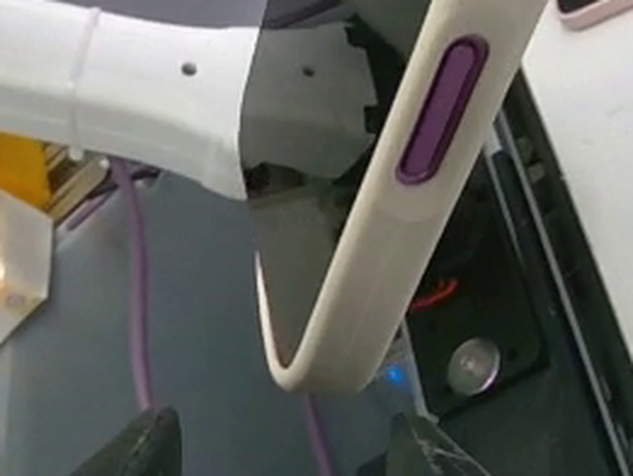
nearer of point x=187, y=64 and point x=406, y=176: Point x=406, y=176.
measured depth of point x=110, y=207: 0.84 m.
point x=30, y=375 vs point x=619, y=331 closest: Point x=619, y=331.
